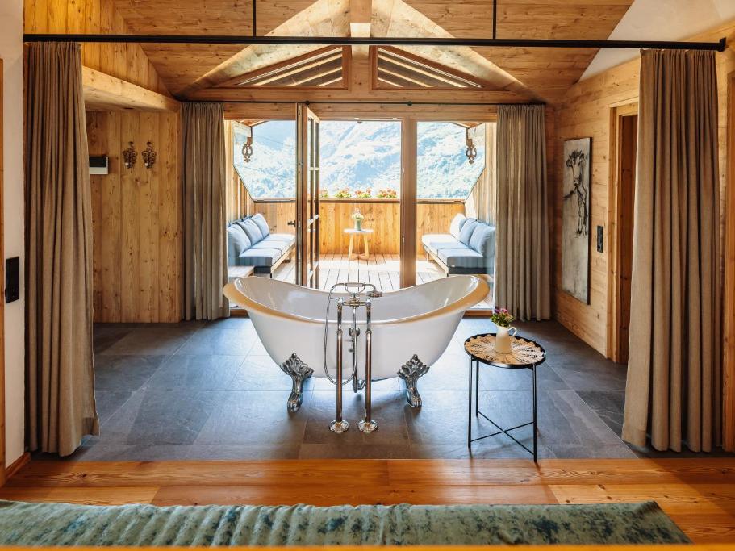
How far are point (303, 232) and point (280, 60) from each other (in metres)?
1.83

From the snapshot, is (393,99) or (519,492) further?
(393,99)

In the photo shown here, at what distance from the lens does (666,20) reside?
3.98 m

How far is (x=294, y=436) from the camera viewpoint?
10.9 ft

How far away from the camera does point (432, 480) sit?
2828mm

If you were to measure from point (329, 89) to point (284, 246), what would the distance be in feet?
6.12

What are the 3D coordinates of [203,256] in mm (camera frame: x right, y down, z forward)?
(-1730, -204, 6058)

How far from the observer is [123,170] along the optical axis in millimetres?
5876

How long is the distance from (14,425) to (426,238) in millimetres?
4546

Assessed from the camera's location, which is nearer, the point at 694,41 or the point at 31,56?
the point at 31,56

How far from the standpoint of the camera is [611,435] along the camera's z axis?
336cm

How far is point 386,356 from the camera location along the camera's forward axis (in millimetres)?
3683

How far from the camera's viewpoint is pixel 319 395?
13.0 ft

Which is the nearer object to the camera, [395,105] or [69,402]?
[69,402]

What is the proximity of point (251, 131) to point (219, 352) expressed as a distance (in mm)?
2651

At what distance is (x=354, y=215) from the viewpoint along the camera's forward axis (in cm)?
902

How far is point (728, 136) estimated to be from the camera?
3106 mm

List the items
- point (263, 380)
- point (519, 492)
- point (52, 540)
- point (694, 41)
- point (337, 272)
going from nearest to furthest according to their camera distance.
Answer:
point (52, 540)
point (519, 492)
point (694, 41)
point (263, 380)
point (337, 272)

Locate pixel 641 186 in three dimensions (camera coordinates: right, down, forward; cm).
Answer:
(142, -46, 302)

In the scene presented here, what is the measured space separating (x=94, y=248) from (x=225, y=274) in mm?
1359

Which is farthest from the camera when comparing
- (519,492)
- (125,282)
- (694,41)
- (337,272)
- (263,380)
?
(337,272)

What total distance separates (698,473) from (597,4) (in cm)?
354

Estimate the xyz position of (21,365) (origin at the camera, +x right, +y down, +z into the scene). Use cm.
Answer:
(-174, 45, 288)
